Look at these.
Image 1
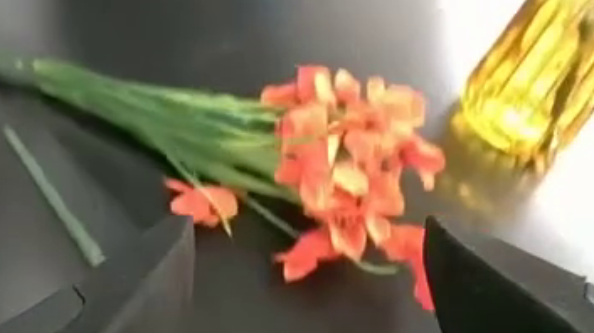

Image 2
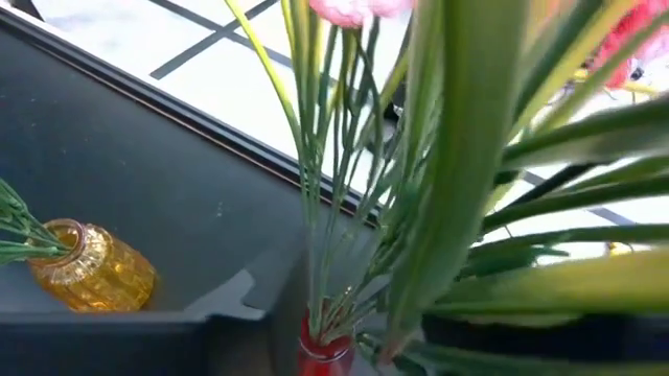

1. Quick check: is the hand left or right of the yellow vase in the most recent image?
right
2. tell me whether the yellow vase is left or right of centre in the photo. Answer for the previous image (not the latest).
right
